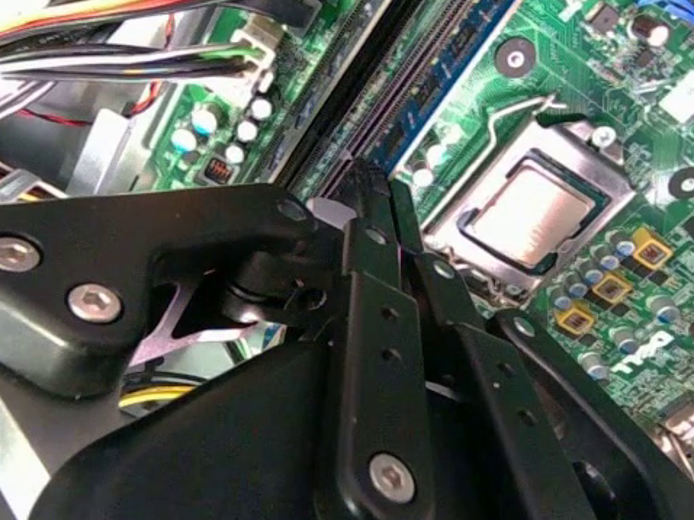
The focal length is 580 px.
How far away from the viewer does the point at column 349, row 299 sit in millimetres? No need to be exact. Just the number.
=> 98
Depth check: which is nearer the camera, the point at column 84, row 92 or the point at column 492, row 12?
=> point at column 492, row 12
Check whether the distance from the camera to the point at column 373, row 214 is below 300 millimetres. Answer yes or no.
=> yes
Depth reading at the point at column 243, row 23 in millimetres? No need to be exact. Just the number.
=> 157
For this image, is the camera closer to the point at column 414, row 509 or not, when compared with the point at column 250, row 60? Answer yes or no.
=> yes
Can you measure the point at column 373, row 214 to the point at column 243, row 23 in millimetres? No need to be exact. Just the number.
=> 66
